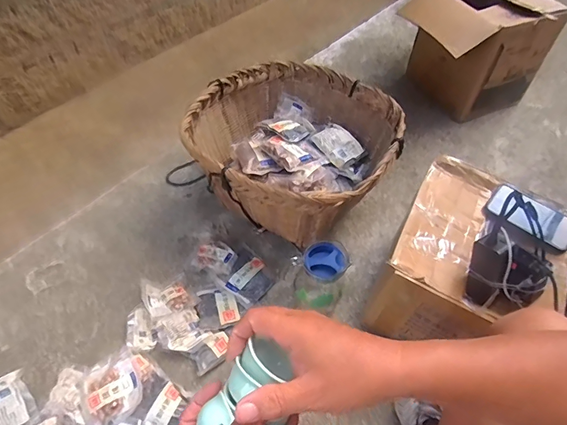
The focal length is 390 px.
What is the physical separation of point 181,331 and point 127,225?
35.5cm

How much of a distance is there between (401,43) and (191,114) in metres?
1.135

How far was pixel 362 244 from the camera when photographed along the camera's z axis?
1075 mm

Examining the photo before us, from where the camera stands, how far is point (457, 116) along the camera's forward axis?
143.7cm

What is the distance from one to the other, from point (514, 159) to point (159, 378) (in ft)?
4.201

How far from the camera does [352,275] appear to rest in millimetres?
1033

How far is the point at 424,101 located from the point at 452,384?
138.1 centimetres

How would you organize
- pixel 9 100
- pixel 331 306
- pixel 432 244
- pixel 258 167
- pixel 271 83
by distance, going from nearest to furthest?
1. pixel 432 244
2. pixel 331 306
3. pixel 258 167
4. pixel 271 83
5. pixel 9 100

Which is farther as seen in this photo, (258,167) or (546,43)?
(546,43)

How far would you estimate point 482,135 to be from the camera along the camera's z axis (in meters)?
1.335

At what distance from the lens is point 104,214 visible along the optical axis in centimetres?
110.0

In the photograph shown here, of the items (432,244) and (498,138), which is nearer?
(432,244)

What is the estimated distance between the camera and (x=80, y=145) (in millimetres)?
1891

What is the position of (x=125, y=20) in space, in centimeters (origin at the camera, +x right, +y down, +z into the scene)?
(-81.8, -100.5, 209.0)

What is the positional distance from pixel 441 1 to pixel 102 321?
134.8 centimetres

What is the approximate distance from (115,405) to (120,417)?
0.024 meters

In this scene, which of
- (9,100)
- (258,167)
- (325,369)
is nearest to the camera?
(325,369)

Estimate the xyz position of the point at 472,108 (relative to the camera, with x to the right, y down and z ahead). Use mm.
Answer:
(696, -382, 1384)

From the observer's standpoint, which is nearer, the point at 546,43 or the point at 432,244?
the point at 432,244

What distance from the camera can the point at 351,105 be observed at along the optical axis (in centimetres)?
110.5

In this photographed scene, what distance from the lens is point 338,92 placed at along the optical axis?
1.113 meters

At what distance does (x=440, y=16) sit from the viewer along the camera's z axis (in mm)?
1206

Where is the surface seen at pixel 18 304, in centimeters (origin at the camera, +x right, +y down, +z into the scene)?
(-61.2, 21.4, 94.5)
